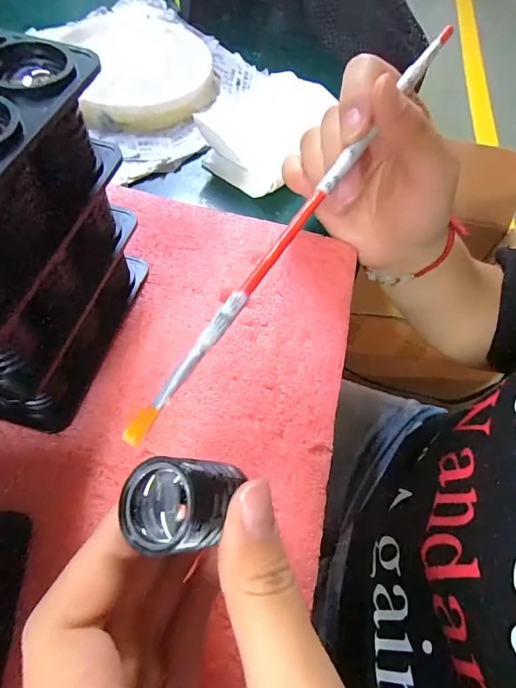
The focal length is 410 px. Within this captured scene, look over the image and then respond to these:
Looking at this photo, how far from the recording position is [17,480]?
166mm

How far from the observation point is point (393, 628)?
26.3cm

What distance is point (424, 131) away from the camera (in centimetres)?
18.0

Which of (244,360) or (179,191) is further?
(179,191)

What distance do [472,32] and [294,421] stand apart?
2510mm

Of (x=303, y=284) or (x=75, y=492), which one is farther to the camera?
(x=303, y=284)

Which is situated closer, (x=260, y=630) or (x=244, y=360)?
(x=260, y=630)

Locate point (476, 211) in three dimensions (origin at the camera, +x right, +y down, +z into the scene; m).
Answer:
(0.530, -0.322, 1.002)

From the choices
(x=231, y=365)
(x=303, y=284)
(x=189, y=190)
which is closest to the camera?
(x=231, y=365)

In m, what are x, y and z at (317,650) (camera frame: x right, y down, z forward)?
(0.015, 0.076, 0.102)

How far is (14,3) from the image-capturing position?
406mm

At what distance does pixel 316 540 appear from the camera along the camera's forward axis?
16.3 centimetres

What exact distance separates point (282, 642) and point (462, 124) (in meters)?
2.228

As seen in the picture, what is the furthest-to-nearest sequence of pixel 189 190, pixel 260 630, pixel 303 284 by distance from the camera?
pixel 189 190 → pixel 303 284 → pixel 260 630

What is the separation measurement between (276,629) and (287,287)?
16.2cm

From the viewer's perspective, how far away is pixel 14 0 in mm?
405

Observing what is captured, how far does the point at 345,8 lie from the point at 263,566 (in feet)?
1.447

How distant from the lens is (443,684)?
0.226 meters

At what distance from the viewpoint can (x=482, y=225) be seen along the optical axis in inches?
36.42

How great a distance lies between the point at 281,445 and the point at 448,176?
0.147 metres

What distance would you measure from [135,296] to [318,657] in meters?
0.171

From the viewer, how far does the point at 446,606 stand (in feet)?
0.726

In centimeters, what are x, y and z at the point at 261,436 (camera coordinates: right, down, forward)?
(0.1, 4.1, 18.2)
